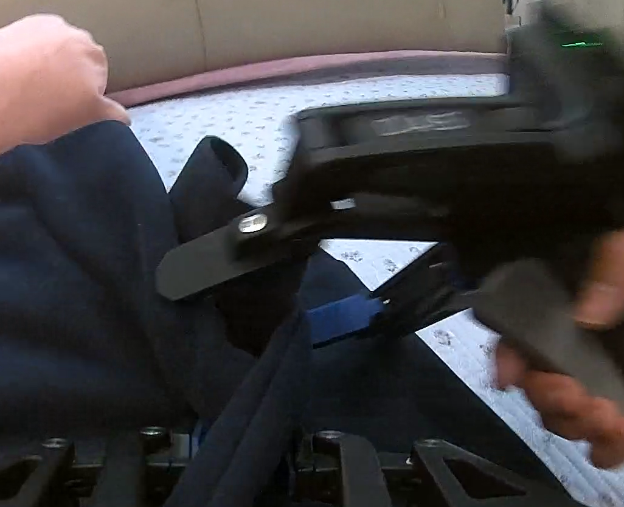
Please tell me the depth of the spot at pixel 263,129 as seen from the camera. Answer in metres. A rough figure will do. 0.65m.
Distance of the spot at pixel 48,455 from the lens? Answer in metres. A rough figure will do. 0.08m.
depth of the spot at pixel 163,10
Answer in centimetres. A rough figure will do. 76cm.
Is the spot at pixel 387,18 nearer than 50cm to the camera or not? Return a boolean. False
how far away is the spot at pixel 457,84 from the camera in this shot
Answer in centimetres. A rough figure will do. 93cm.
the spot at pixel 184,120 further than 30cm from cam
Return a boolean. True
